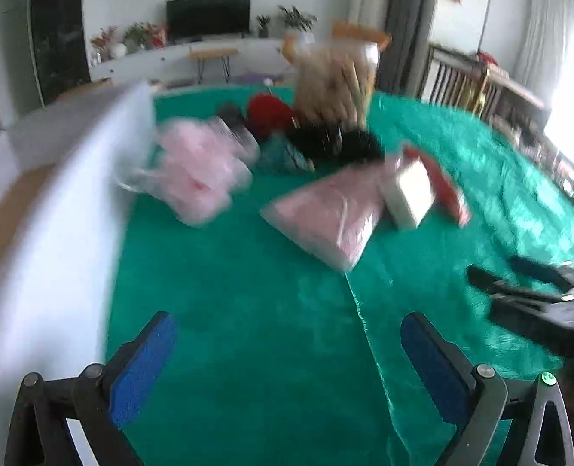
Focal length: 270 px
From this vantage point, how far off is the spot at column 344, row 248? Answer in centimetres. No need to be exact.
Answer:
About 20 centimetres.
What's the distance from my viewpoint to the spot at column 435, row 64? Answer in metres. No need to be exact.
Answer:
About 1.70 metres.
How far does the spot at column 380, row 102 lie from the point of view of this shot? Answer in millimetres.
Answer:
About 525 millimetres.
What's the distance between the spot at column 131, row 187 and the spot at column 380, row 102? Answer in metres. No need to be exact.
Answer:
About 0.53 metres.
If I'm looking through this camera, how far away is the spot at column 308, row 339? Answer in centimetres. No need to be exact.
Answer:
About 17 centimetres.
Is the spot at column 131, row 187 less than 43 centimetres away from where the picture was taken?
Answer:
Yep.
